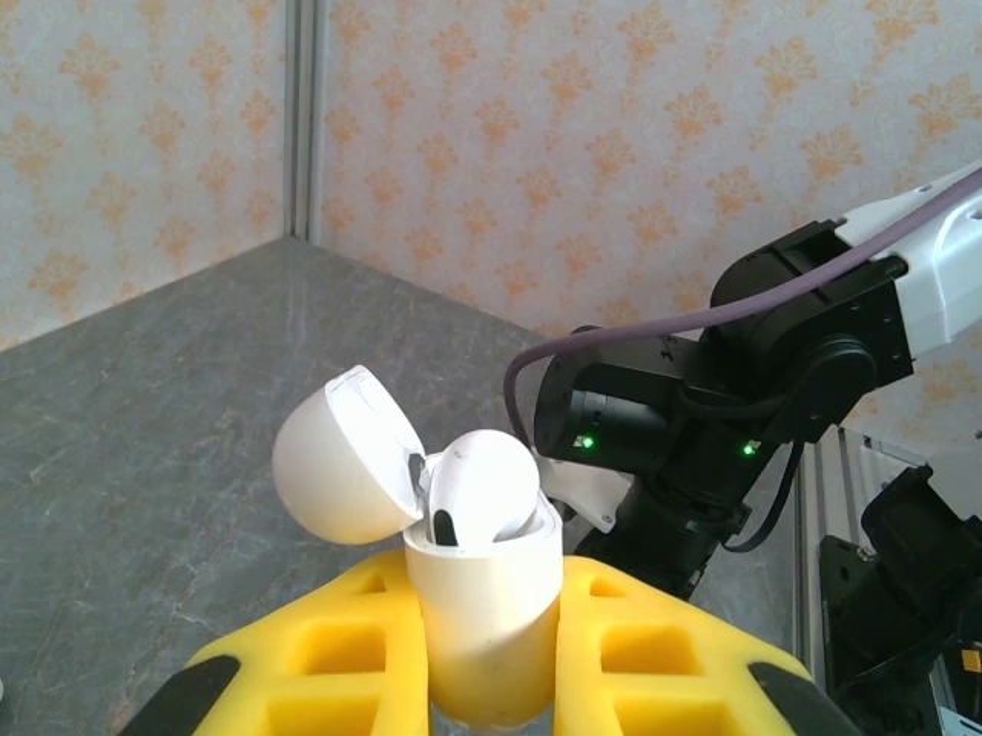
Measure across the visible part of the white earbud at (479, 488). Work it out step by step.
True span ≈ 1.4 cm
Edge pixels: (430, 488), (537, 488)
Span in pixels = 537 - 430 = 107 px
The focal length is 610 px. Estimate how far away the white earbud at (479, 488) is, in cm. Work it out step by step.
Distance = focal length * true span / span in pixels = 610 * 1.4 / 107 = 8.0 cm
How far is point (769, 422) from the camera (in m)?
0.271
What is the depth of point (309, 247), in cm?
82.6
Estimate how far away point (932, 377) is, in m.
0.644
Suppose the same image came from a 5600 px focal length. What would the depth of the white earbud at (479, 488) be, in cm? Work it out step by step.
Distance = focal length * true span / span in pixels = 5600 * 1.4 / 107 = 73.3 cm
